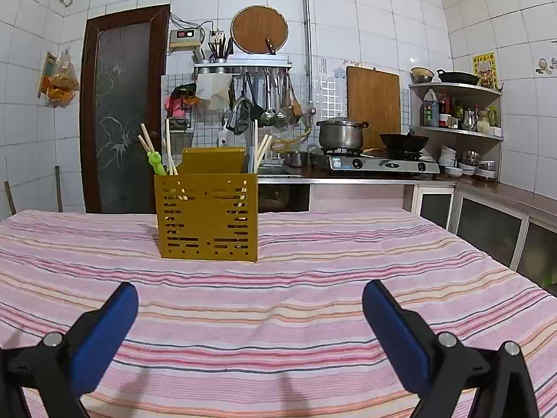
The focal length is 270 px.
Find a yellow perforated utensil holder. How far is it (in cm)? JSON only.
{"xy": [207, 215], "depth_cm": 39.3}
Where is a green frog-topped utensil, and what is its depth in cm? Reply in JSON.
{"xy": [156, 162], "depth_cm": 37.4}
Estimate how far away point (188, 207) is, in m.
0.392
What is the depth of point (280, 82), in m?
1.572
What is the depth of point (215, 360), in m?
0.204
